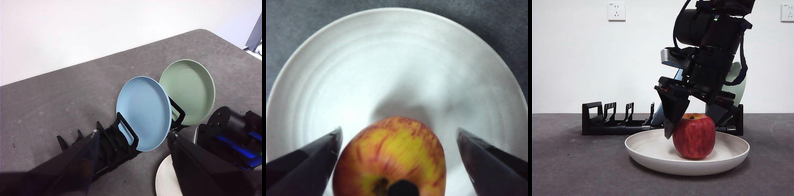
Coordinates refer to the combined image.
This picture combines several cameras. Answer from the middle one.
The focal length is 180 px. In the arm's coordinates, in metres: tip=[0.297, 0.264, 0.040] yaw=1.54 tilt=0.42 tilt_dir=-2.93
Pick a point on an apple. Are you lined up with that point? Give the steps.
Apple: at (392, 159)
Going straight down, the gripper lands at: (400, 133)
Offset right in the picture ≈ 0.000 m
Offset up in the picture ≈ -0.007 m
Picture right, in the arm's axes = (cos(yaw), sin(yaw)) = (cos(1.54), sin(1.54)) = (0.031, 1.000)
Picture up, in the arm's axes = (-sin(yaw), cos(yaw)) = (-1.000, 0.031)
Move = offset right × picture right + offset up × picture up = 0.000 × (0.031, 1.000) + (-0.007) × (-1.000, 0.031) = (0.007, 0.000) m
Goal = tip + move = (0.297, 0.264) + (0.007, 0.000) = (0.304, 0.264) m
Length of the move = √(0.007² + 0.000²) = 0.007 m
Lined up (within 0.02 m)? 0.007 < 0.02, so yes
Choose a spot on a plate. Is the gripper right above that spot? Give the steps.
Plate: at (397, 73)
Going straight down, the gripper lands at: (400, 133)
Offset right in the picture ≈ -0.005 m
Offset up in the picture ≈ 0.047 m
Picture right, in the arm's axes = (cos(yaw), sin(yaw)) = (cos(1.54), sin(1.54)) = (0.031, 1.000)
Picture up, in the arm's axes = (-sin(yaw), cos(yaw)) = (-1.000, 0.031)
Move = offset right × picture right + offset up × picture up = -0.005 × (0.031, 1.000) + 0.047 × (-1.000, 0.031) = (-0.047, -0.004) m
Goal = tip + move = (0.297, 0.264) + (-0.047, -0.004) = (0.250, 0.260) m
Length of the move = √((-0.047)² + (-0.004)²) = 0.047 m
Lined up (within 0.02 m)? 0.047 ≥ 0.02, so no
